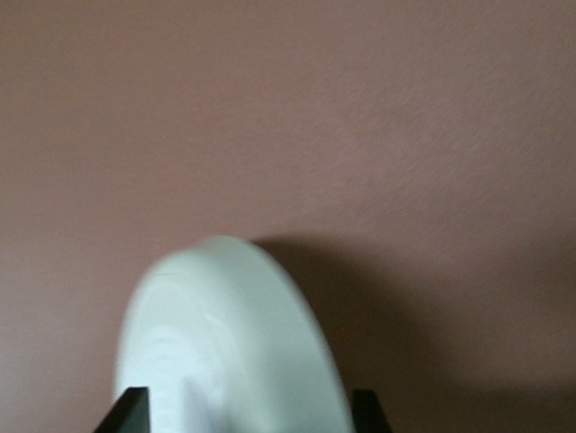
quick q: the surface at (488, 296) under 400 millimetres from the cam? yes
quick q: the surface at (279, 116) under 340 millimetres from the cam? yes
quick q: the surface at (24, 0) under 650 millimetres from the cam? yes
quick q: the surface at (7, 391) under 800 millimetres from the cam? yes
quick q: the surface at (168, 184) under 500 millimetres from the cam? yes
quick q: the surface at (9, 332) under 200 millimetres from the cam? no
